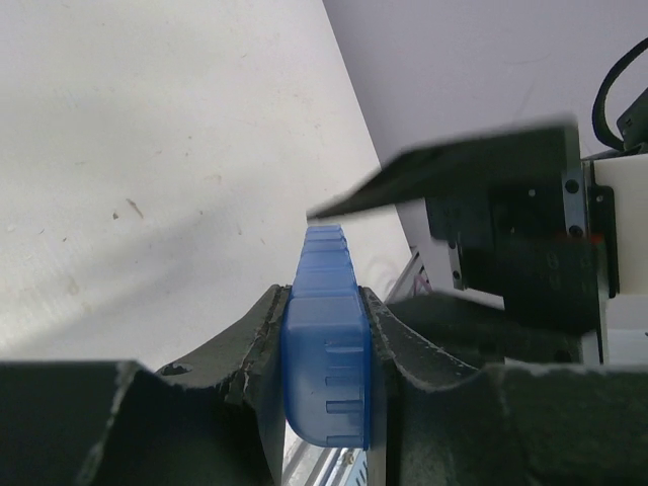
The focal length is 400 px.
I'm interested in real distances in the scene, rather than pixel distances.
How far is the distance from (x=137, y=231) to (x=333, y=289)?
18.5 centimetres

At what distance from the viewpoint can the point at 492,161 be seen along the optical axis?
0.478 feet

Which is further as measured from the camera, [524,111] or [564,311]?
[524,111]

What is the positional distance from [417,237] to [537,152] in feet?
2.012

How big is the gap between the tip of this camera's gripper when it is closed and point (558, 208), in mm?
104

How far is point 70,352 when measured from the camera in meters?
0.211

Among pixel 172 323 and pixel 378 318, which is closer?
pixel 378 318

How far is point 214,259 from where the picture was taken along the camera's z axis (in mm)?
313

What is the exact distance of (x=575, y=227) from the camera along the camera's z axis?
0.163 metres

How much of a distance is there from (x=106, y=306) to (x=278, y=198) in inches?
8.28

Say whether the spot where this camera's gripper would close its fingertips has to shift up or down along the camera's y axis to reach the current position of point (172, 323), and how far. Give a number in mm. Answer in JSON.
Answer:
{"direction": "down", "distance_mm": 34}

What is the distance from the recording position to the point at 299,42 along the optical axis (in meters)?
0.525

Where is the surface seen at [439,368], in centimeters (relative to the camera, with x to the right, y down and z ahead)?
(2.2, 2.3, 7.4)

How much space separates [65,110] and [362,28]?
543mm

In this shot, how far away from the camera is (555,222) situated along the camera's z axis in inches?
6.60

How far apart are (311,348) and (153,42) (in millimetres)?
310

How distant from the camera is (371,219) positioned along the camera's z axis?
596 mm

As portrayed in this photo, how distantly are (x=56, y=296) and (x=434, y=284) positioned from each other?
67.4 centimetres

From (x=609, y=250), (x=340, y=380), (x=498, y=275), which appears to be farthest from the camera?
(x=498, y=275)

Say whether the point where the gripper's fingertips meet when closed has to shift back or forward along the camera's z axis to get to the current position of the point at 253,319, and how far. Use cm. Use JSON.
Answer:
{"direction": "back", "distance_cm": 4.3}

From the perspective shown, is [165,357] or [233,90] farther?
[233,90]

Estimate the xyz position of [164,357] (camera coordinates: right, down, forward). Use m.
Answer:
(-0.104, 0.072, 0.257)

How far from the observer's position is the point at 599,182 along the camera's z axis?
16.6cm

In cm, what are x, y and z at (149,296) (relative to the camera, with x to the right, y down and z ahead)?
(-11.4, 3.2, 25.8)

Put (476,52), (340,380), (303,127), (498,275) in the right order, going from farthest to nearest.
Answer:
(476,52), (303,127), (498,275), (340,380)

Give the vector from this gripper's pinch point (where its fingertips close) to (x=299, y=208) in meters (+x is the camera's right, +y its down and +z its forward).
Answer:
(-0.028, -0.061, 0.286)

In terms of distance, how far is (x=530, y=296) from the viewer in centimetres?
18.3
